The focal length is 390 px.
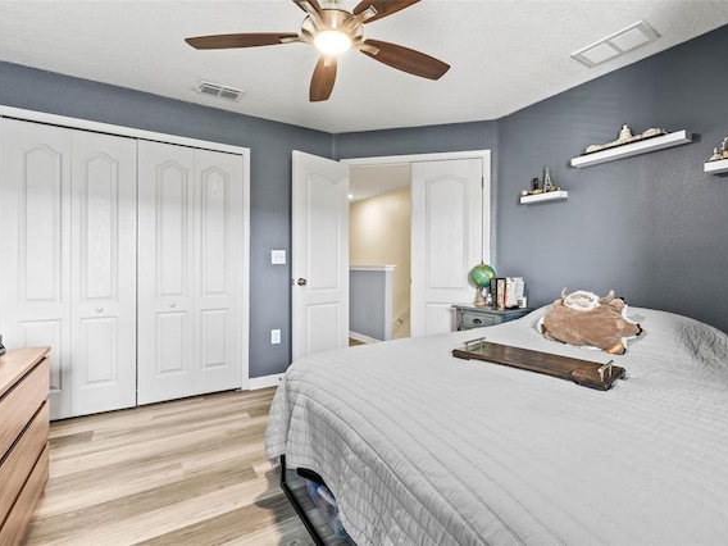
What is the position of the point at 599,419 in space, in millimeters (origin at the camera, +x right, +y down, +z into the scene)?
(629, 392, 1029)

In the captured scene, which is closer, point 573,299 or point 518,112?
point 573,299

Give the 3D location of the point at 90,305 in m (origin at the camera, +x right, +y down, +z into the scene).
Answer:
(-1.97, 0.23, 2.78)

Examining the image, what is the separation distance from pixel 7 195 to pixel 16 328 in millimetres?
873

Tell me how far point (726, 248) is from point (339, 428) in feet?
7.50

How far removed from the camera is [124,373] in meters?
2.90

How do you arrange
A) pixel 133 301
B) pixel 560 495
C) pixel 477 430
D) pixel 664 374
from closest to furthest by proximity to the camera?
pixel 560 495, pixel 477 430, pixel 664 374, pixel 133 301

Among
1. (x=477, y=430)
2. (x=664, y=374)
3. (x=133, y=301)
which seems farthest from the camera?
(x=133, y=301)

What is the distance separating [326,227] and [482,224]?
1429 millimetres

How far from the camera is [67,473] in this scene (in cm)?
204

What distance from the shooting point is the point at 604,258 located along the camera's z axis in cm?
267

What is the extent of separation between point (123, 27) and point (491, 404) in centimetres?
264

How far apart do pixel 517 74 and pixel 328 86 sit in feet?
4.61

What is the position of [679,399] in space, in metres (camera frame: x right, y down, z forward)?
(0.96, 0.39, 1.17)

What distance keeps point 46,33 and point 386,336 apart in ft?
14.0

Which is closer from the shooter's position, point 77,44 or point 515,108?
point 77,44

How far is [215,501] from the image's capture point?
5.94 ft

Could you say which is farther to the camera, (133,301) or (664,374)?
(133,301)

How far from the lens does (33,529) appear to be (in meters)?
1.61

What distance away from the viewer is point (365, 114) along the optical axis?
3.34m

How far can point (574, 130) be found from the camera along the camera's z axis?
2866mm

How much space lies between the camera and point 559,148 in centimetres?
298

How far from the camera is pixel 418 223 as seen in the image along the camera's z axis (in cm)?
365
